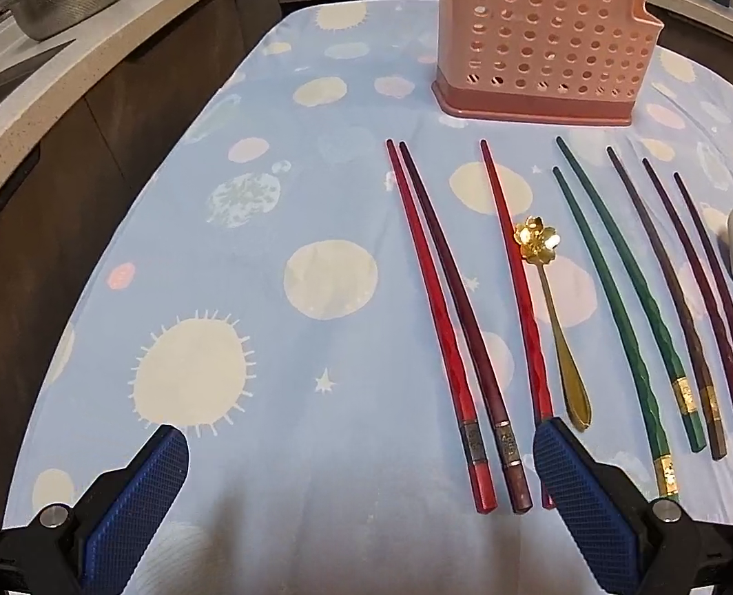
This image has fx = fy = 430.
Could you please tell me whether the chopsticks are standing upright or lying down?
Lying down
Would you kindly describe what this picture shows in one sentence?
Several colourful chopsticks and a gold flower-shaped spoon lie on a table with a blue patterned cover, near a pink perforated container, with two gripper fingers in the foreground.
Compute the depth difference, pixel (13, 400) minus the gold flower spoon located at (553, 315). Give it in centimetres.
12.3 centimetres
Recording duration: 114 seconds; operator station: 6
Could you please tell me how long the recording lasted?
114 seconds
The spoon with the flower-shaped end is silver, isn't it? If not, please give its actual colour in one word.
Gold
